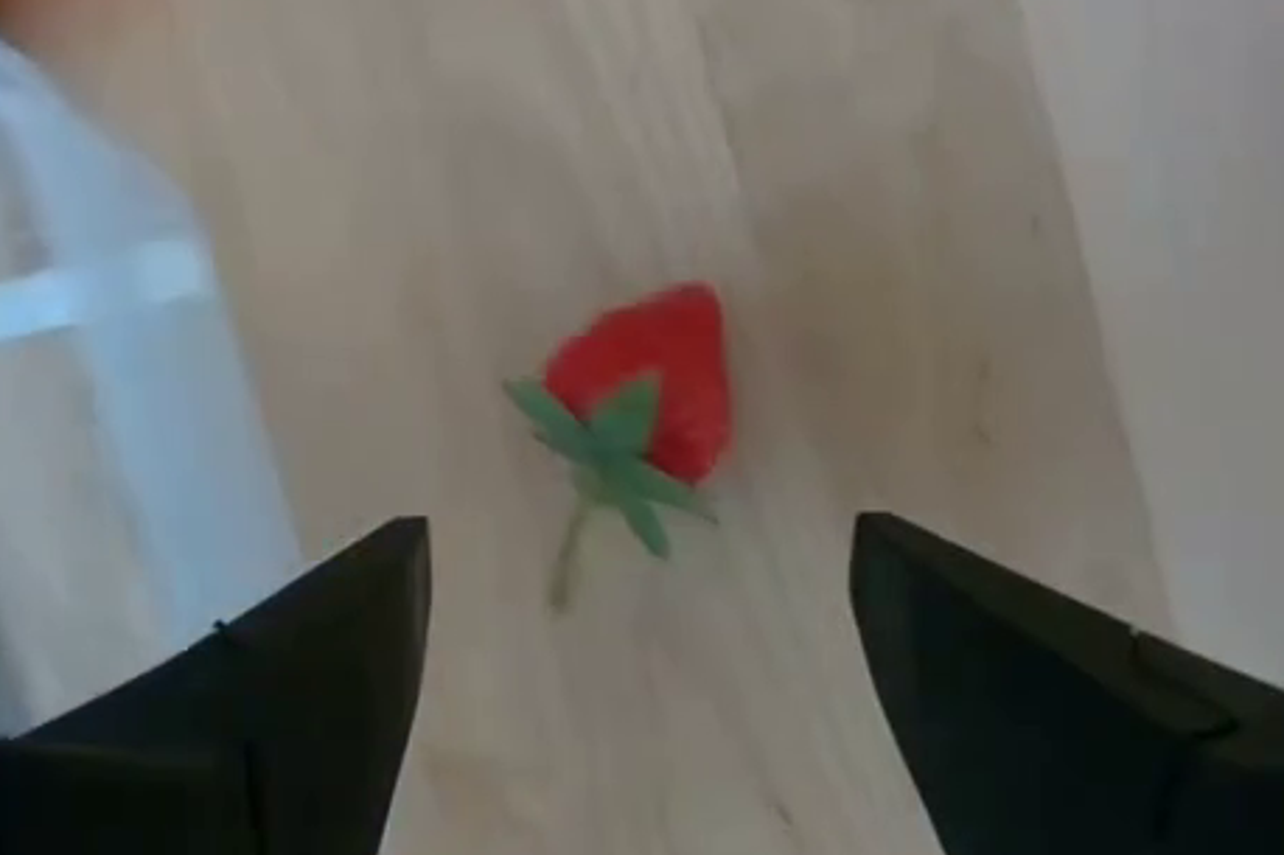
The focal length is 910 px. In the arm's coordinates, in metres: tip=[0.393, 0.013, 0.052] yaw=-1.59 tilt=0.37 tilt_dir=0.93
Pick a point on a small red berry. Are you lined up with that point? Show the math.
Small red berry: pixel (651, 393)
Going straight down, the gripper lands at: (689, 481)
Gap right in the picture ≈ -0.005 m
Gap up in the picture ≈ 0.015 m
Picture right, in the arm's axes = (cos(yaw), sin(yaw)) = (cos(-1.59), sin(-1.59)) = (-0.019, -1.000)
Picture up, in the arm's axes = (-sin(yaw), cos(yaw)) = (1.000, -0.019)
Move = gap right × picture right + gap up × picture up = -0.005 × (-0.019, -1.000) + 0.015 × (1.000, -0.019) = (0.015, 0.005) m
Goal = tip + move = (0.393, 0.013) + (0.015, 0.005) = (0.408, 0.018) m
Length of the move = √(0.015² + 0.005²) = 0.016 m
Lined up (within 0.02 m)? 0.016 < 0.02, so yes
